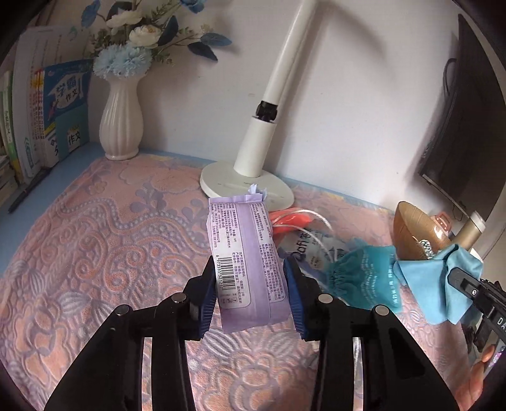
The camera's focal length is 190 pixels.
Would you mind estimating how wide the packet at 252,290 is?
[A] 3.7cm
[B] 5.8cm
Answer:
[A]
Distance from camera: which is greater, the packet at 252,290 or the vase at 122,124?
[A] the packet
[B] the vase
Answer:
[B]
